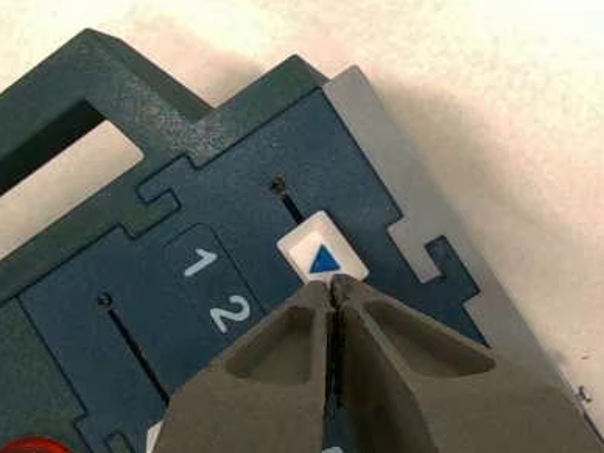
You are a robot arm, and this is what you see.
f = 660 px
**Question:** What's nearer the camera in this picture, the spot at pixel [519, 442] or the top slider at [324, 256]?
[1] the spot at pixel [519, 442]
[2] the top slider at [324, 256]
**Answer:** [1]

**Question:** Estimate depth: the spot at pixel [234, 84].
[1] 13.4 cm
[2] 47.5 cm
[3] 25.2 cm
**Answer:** [3]

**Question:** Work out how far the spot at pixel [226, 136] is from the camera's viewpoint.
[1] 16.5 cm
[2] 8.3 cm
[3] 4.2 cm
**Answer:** [1]

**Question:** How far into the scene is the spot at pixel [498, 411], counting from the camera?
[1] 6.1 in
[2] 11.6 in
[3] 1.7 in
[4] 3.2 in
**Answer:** [4]

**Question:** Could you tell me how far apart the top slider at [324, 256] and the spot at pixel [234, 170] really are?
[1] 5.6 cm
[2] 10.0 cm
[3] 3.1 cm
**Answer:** [3]

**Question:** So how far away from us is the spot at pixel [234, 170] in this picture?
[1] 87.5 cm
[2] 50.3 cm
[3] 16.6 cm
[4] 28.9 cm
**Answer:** [3]

